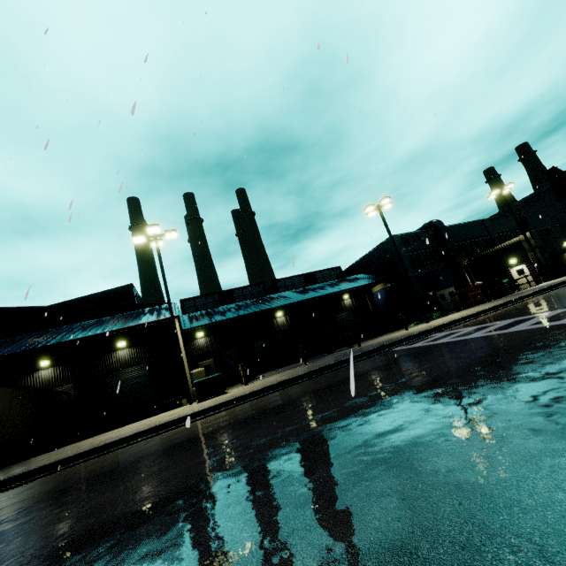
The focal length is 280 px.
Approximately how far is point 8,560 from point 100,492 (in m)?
1.68

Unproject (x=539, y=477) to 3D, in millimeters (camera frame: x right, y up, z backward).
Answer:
(1809, -1372, -2000)

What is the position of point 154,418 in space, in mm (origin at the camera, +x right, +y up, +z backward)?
(-5996, -6326, -13188)

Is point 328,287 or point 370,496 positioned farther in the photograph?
point 328,287

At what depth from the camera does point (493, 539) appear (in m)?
1.62

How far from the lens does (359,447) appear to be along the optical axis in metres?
3.45

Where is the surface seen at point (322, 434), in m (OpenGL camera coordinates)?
(0.61, -2.34, -4.36)

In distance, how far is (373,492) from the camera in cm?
244

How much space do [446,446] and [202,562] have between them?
7.93 ft

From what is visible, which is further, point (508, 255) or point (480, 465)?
point (508, 255)

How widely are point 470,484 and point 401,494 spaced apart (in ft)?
1.73

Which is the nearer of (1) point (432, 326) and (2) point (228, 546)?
(2) point (228, 546)

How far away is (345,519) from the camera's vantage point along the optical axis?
2.20 metres

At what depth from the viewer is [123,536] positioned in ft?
10.1

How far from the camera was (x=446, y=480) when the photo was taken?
2289 millimetres

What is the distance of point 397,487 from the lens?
240 cm

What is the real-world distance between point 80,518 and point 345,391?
5.42 metres

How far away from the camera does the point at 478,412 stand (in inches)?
133

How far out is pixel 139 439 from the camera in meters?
9.58

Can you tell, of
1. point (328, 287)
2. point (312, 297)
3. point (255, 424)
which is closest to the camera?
point (255, 424)

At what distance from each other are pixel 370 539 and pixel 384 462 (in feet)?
3.58

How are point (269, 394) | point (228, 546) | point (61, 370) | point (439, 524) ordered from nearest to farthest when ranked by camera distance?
point (439, 524) < point (228, 546) < point (269, 394) < point (61, 370)

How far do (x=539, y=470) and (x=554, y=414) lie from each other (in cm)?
109
